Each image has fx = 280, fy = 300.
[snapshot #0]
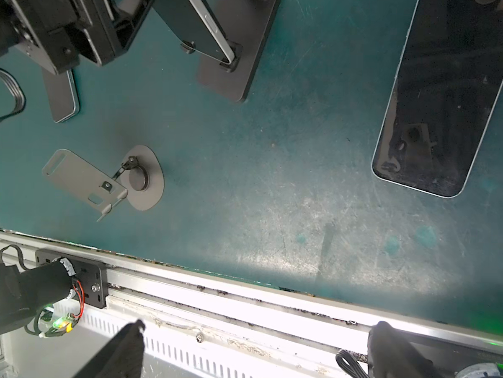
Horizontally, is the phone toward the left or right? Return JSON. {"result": "right"}
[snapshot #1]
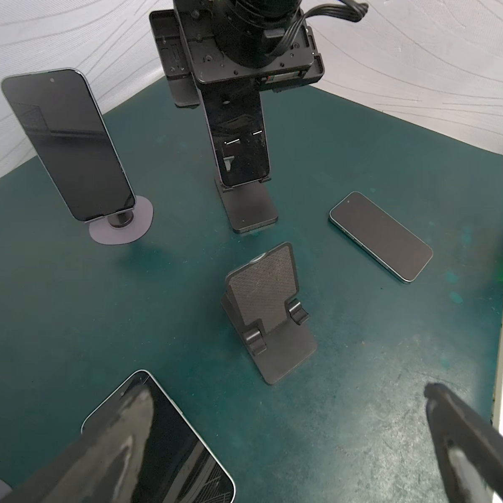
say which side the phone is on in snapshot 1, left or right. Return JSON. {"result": "right"}
